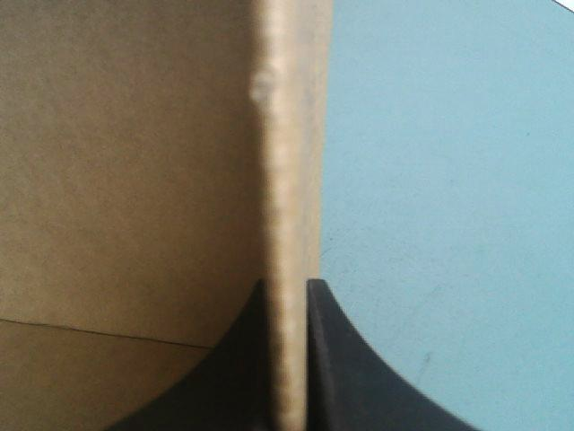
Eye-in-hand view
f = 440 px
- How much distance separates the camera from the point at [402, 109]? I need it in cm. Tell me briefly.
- The depth of the point at [402, 109] is 38.8 cm.
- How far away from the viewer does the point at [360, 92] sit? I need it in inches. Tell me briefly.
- From the lens, the point at [360, 92] is about 15.2 in away.
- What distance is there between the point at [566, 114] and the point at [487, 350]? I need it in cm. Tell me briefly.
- Measured in 3D, the distance from the point at [566, 114] to the point at [487, 350] is 22.7 cm.
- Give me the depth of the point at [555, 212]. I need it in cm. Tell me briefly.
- The camera is separated from the point at [555, 212] by 39.3 cm.
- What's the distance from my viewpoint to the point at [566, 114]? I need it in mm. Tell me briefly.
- In camera coordinates, the point at [566, 114] has a depth of 412 mm.
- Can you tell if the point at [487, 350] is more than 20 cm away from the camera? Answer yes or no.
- Yes.
